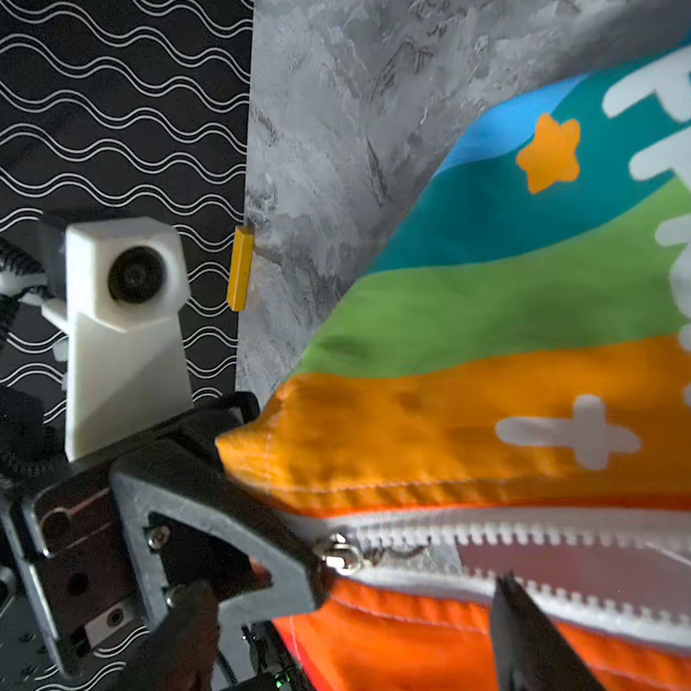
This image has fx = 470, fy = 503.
how far away is the white toothed zipper from the camera in this shot
A) 6.0 cm
B) 23.7 cm
C) 3.0 cm
D) 12.0 cm
Answer: D) 12.0 cm
Within 3 cm, is the end effector aimed at the white toothed zipper?
A) No
B) Yes
Answer: B) Yes
